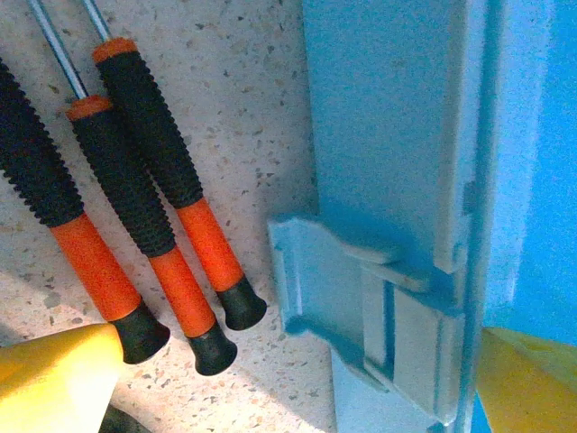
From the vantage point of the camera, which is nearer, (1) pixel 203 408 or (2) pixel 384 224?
(2) pixel 384 224

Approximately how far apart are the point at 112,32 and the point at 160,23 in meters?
0.013

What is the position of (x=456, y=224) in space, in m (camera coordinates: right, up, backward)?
(0.032, -0.002, -0.067)

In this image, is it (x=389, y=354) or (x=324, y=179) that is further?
(x=324, y=179)

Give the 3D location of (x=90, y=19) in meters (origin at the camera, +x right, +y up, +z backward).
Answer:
(-0.051, 0.051, -0.090)

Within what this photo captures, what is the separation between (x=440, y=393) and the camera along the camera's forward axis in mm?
81

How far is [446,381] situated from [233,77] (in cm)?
10.2

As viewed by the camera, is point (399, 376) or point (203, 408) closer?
point (399, 376)

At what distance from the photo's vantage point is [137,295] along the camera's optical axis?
107mm

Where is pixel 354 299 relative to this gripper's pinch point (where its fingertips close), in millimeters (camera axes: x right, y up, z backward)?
(18, 10, -11)

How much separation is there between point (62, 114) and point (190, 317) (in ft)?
0.230

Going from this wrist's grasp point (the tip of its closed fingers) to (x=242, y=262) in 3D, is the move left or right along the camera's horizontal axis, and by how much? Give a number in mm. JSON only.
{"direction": "left", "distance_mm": 18}

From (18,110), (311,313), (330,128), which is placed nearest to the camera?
(18,110)

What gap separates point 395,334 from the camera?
3.45 inches

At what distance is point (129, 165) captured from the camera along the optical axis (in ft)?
0.311

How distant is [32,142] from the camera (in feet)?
0.276

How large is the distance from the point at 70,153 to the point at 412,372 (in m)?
0.106

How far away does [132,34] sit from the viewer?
95 mm

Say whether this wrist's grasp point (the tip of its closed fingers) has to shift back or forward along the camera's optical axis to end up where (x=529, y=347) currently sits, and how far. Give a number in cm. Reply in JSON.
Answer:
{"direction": "back", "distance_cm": 1.7}

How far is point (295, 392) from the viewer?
0.529 feet

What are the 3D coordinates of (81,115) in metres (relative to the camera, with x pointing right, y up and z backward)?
(-0.052, 0.025, -0.087)

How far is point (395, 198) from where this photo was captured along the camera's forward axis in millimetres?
85

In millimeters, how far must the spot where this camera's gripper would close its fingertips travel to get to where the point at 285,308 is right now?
40

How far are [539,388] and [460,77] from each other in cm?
6.1

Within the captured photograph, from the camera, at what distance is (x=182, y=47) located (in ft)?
0.334

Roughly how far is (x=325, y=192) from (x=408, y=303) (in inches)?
1.87

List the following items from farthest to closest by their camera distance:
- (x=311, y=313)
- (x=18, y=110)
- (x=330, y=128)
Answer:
(x=311, y=313), (x=330, y=128), (x=18, y=110)
